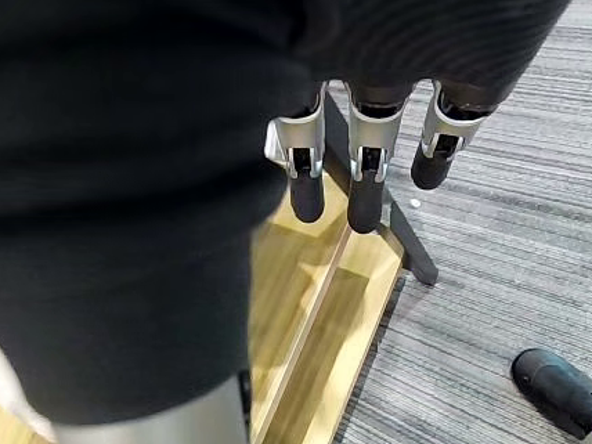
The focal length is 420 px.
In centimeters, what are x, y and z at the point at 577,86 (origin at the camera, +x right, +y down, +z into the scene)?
(40.0, -19.3, 57.0)

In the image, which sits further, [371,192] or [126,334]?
[371,192]

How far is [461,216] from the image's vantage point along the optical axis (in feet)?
1.91

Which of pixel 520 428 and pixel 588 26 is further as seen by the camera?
pixel 588 26

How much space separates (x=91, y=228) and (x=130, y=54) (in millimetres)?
19

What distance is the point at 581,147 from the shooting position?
540 mm

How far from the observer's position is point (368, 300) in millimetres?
505

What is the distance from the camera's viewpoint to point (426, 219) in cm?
60.5

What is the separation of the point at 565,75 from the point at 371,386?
526 millimetres

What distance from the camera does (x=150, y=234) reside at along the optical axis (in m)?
0.05

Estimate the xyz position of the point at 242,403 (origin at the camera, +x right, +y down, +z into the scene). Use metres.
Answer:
(-0.009, 0.031, 0.071)

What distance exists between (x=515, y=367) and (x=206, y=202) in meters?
0.55

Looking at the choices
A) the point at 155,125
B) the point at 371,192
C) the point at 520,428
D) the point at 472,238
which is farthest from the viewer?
the point at 472,238

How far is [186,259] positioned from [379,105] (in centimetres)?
8.1

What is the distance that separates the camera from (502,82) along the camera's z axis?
7.9 centimetres

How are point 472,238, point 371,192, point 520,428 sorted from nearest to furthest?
point 371,192 < point 520,428 < point 472,238

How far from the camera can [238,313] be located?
6.3 centimetres

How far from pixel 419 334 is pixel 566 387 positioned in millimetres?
181

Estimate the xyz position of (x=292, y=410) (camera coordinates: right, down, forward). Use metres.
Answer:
(-0.004, 0.229, 0.500)

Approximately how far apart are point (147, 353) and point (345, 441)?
57.9 centimetres

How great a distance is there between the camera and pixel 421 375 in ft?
1.76

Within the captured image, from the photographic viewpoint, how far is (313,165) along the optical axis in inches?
5.52

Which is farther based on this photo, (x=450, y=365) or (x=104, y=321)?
(x=450, y=365)
